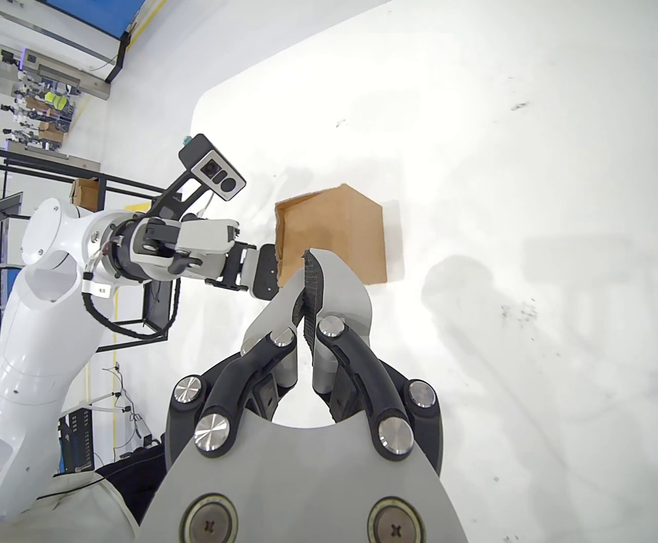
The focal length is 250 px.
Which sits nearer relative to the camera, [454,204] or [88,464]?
[454,204]

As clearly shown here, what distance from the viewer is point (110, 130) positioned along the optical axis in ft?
9.612

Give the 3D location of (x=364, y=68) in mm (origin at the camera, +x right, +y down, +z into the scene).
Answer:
(55, -226, 277)

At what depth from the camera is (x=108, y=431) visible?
86.68 inches

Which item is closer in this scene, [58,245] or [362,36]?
[58,245]

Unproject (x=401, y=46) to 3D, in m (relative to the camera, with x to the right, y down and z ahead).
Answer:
(0.091, -0.230, 0.249)

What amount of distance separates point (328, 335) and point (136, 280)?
0.786ft

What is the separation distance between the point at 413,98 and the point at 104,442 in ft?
11.096

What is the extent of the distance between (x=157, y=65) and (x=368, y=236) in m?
3.192

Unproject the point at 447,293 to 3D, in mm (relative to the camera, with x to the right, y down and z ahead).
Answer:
(117, 29, 218)

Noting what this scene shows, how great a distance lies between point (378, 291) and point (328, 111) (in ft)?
0.761

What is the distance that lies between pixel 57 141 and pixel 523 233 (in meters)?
5.427

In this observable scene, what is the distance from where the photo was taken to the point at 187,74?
1877mm

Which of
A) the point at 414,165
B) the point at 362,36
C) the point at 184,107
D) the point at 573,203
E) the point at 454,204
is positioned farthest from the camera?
the point at 184,107

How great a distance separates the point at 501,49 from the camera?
193 millimetres

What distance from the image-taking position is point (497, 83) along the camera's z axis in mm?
196

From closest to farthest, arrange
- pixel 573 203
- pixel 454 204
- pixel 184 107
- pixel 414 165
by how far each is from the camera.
pixel 573 203 < pixel 454 204 < pixel 414 165 < pixel 184 107

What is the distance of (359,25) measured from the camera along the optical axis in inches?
11.07

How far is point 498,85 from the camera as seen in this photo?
0.195m

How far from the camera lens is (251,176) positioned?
39.5cm

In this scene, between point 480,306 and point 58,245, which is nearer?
point 480,306

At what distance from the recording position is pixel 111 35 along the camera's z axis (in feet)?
8.825

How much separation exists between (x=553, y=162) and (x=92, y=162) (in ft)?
14.838
